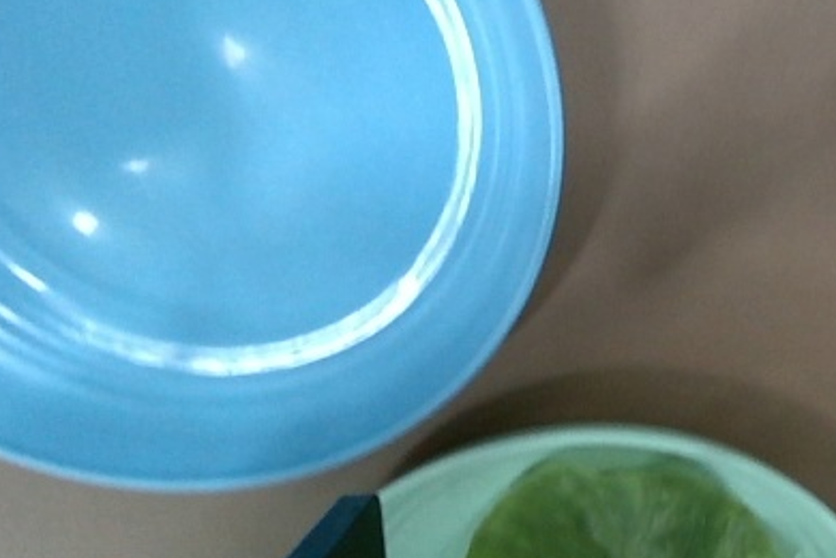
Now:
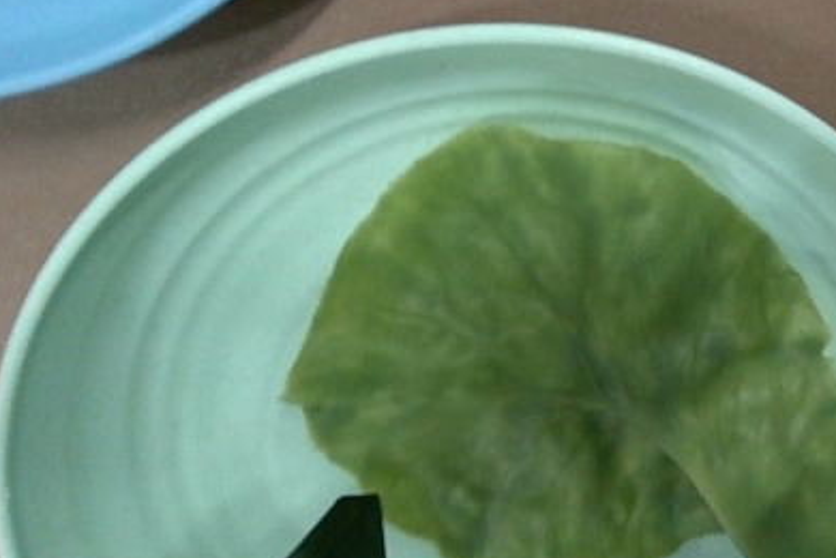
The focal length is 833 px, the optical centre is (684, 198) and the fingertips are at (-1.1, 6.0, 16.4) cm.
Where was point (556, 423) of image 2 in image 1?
out of view
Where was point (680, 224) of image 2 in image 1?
[688, 511]
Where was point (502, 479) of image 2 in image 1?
out of view
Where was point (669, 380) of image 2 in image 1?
out of view
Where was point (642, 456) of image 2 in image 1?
out of view
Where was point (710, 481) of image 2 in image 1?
out of view
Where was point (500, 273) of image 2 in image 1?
[570, 543]
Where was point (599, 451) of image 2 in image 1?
out of view
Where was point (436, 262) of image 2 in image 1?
[529, 537]
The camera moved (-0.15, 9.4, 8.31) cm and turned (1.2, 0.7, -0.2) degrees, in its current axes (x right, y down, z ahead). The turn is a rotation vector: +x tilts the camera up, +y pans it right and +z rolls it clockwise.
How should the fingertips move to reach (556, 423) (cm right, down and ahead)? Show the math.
Match in image 1: out of view, so can't triangulate
Depth ≈ 17.5 cm
Right of the camera = (x - centre x) × depth / focal length = (556 - 684) × 17.5 / 833 = -2.7 cm
Down from the camera = (y - centre y) × depth / focal length = (423 - 198) × 17.5 / 833 = 4.7 cm
Offset = (right, down, depth) - fingertips = (-2.7, 4.7, 17.5) - (-1.1, 6.0, 16.4) = (-1.6, -1.3, 1.1) cm
Would closing now pinch that exact spot? maybe
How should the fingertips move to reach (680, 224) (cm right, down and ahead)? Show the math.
Match in image 1: (688, 511)
Lens distortion: small
Corrected for the turn = (688, 511) rotated by (-1.2, -0.7, 0.2) degrees = (677, 531)
Parallax in y = 531 - 224 = 307 px
Pixels from centre = 531 - 198 = 333 px
Depth = (focal length × move down - pixels from centre × move ahead) / parallax = (833 × 9.4 - 333 × 8.31) / 307 = (7830.2 - 2767.23) / 307 = 5062.97 / 307 = 16.5 cm
Right of the camera = (x - centre x) × depth / focal length = (680 - 684) × 16.5 / 833 = -0.1 cm
Down from the camera = (y - centre y) × depth / focal length = (224 - 198) × 16.5 / 833 = 0.5 cm
Offset = (right, down, depth) - fingertips = (-0.1, 0.5, 16.5) - (-1.1, 6.0, 16.4) = (1.0, -5.5, 0.1) cm
Would closing now pinch that exact spot? no
